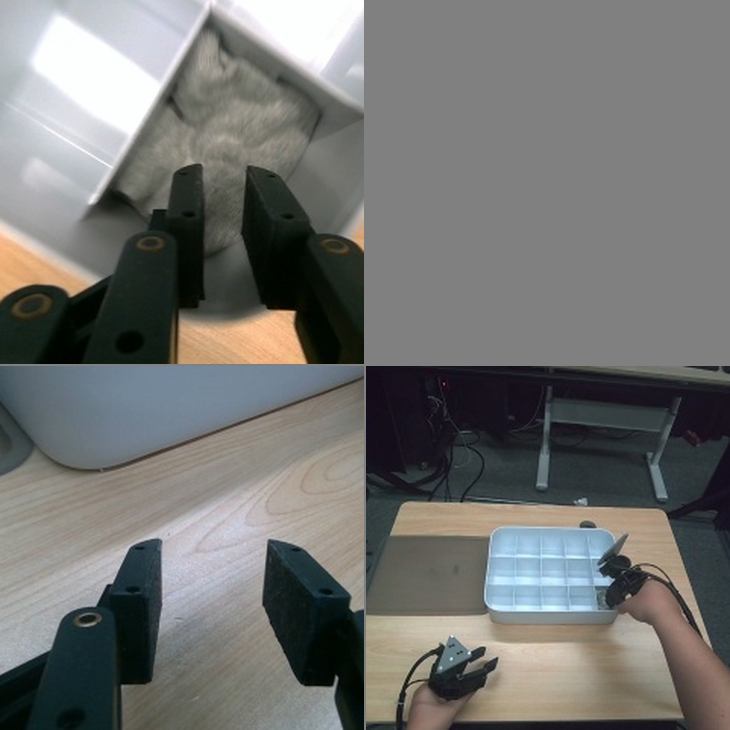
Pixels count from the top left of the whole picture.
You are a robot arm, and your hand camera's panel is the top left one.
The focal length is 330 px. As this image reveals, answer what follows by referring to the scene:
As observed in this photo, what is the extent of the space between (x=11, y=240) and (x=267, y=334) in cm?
14.2

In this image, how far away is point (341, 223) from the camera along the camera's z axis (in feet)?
0.268

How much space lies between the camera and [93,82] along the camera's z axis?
151mm

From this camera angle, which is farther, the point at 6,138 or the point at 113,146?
the point at 113,146

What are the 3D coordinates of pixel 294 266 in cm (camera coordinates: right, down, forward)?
(2.6, 1.9, 7.4)

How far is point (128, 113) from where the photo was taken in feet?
0.503

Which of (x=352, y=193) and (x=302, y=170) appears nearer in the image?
(x=352, y=193)

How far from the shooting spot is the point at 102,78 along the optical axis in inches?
5.93

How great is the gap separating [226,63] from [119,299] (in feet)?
0.274

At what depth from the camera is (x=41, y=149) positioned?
5.72 inches

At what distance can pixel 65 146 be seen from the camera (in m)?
0.153

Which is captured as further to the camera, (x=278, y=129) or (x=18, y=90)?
(x=18, y=90)

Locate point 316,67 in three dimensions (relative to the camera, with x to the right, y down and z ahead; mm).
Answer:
(62, -53, 148)

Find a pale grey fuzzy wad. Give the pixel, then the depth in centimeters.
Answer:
(240,124), 12.0 centimeters

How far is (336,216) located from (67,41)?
0.131 meters

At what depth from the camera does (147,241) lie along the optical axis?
0.069 metres

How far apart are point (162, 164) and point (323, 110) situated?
0.061m

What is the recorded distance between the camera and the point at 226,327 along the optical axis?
0.174 m
